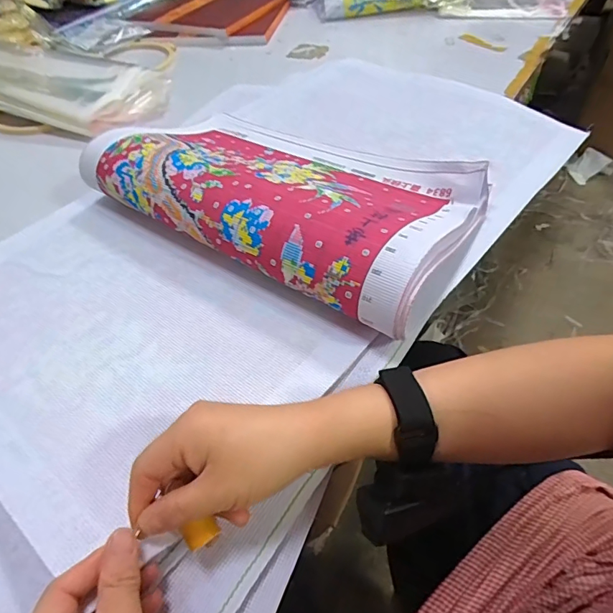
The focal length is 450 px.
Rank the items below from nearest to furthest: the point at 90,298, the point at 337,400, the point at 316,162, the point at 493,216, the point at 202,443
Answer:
the point at 202,443, the point at 337,400, the point at 90,298, the point at 493,216, the point at 316,162

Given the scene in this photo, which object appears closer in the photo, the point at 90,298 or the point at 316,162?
the point at 90,298

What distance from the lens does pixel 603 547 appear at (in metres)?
0.389

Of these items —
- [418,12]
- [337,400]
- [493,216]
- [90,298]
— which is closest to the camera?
[337,400]

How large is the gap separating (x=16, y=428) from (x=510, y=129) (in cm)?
66.1

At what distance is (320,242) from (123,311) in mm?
206

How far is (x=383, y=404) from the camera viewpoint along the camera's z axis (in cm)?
28.7

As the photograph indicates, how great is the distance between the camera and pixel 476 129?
24.08 inches

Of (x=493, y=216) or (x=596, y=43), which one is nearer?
(x=493, y=216)

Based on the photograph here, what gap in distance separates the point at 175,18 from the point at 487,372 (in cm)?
95.2

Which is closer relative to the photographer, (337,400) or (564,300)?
(337,400)

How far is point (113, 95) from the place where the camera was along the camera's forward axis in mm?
702

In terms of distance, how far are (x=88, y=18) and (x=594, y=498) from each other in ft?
3.829

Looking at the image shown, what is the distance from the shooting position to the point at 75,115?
0.672 m

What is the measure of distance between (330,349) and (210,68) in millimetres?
682

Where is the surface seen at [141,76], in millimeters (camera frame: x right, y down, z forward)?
(-272, -379, 741)

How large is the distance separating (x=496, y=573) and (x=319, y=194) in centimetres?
38.1

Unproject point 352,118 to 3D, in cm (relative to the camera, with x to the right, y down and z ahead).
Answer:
(6.7, -27.2, 65.1)

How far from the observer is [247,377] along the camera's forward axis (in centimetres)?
38.1

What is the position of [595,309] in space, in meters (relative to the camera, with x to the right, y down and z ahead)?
(0.859, 0.010, 1.338)

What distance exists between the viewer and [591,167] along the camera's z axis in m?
1.709

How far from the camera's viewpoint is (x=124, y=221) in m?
0.527

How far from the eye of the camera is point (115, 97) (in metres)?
0.704
